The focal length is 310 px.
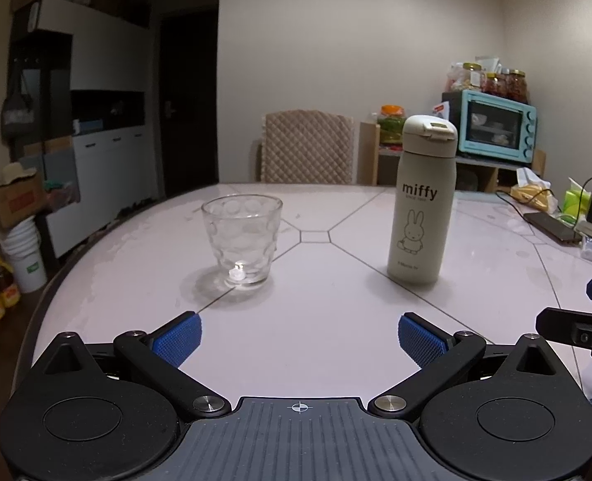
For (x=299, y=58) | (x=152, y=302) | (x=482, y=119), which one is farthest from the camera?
(x=299, y=58)

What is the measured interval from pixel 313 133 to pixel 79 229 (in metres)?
1.808

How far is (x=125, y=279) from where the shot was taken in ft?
1.125

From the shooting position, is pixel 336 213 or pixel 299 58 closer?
pixel 336 213

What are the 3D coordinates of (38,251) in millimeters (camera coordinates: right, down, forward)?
(-1710, 75, 1524)

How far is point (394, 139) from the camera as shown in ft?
4.353

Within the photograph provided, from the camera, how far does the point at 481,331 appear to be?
0.845 feet

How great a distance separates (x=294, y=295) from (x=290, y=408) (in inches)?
10.44

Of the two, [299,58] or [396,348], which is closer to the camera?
[396,348]

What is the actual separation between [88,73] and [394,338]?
8.645ft

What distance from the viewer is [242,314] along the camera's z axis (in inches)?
11.58

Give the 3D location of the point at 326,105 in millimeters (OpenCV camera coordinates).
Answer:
(153, -673, 1435)

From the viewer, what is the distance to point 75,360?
7.3 cm

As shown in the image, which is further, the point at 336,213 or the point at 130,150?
the point at 130,150

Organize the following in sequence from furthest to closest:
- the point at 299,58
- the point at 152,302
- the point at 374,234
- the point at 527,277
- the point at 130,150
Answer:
1. the point at 130,150
2. the point at 299,58
3. the point at 374,234
4. the point at 527,277
5. the point at 152,302

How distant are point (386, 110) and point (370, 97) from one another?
0.518ft

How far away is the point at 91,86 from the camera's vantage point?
5.964ft

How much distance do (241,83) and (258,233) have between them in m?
1.382

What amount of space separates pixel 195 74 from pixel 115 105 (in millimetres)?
869

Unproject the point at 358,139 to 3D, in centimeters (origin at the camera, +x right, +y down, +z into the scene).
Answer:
(31.5, -51.1, 148.8)

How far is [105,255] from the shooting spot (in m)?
0.400

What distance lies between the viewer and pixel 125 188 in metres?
2.494

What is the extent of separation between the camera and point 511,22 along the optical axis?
3.538ft
